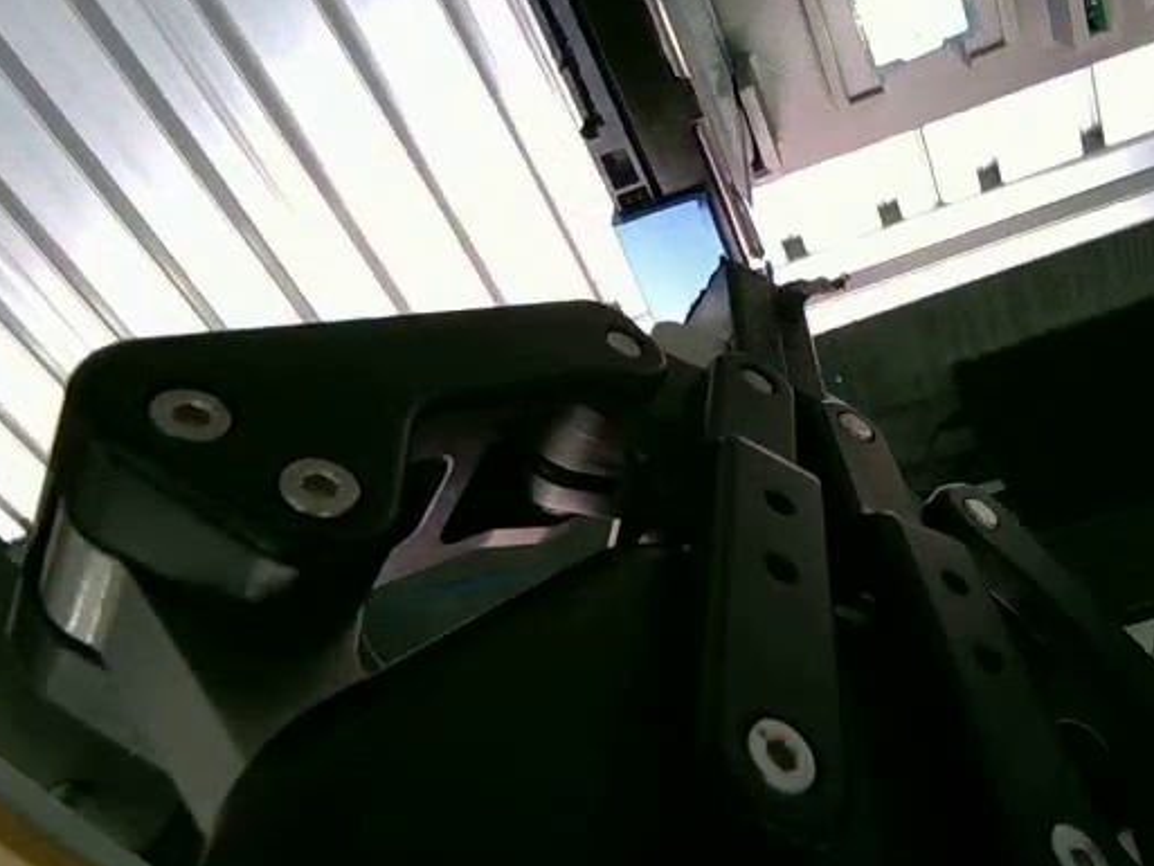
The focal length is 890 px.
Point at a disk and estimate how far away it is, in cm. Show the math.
Position in the image: (669, 259)
Endpoints: (632, 273), (725, 238)
Span in pixels = √((725 − 632)² + (273 − 238)²) = 99 px
Physical span ≈ 2.1 cm
Distance = focal length × physical span / span in pixels = 890 × 2.1 / 99 = 18.9 cm
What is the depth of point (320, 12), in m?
0.31
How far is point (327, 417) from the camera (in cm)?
8.0
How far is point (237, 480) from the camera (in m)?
0.07
